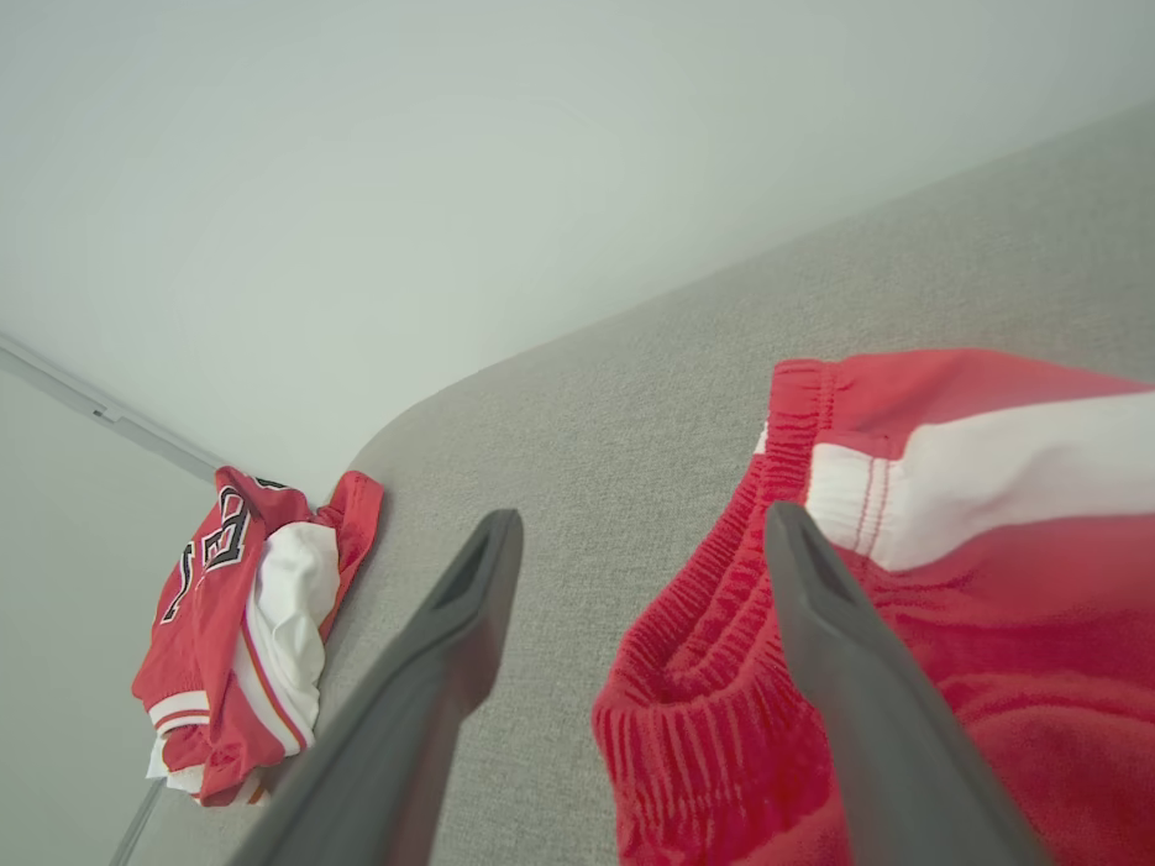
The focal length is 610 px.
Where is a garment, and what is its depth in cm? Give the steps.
Location: (271, 555)
Edges: (196, 796), (290, 489)
Span in the image = sqrt((290 - 196)^2 + (796 - 489)^2) = 321 px
Real span: about 17.8 cm
Depth = focal length * real span / span in the image = 610 * 17.8 / 321 = 33.8 cm
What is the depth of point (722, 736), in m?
0.12
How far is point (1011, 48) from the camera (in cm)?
34.1
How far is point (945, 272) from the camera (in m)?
0.21
